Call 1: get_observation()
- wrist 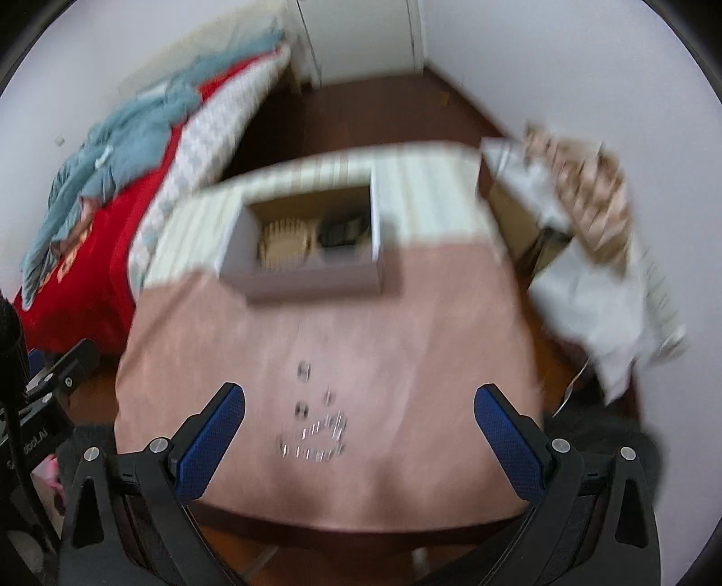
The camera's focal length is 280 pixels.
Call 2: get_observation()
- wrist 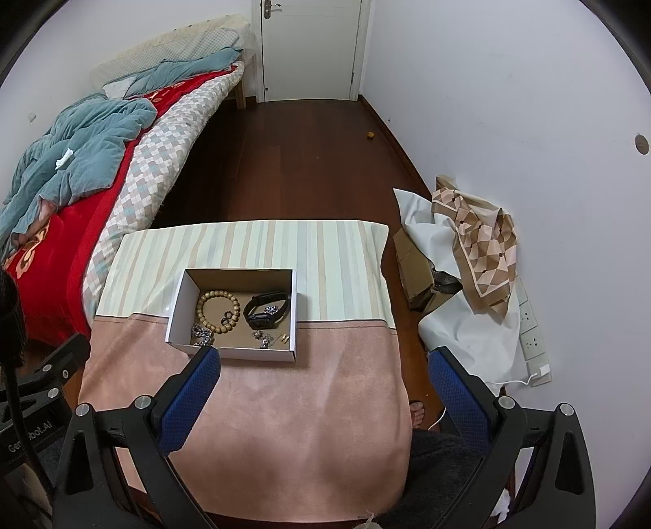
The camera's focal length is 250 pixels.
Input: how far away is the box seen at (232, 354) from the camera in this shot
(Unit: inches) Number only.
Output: 12.7
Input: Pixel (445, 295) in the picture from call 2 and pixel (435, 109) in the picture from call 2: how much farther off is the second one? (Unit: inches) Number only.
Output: 7.0
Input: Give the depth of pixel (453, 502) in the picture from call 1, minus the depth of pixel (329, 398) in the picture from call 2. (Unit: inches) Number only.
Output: -5.0
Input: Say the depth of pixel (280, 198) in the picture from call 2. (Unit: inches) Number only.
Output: 45.7
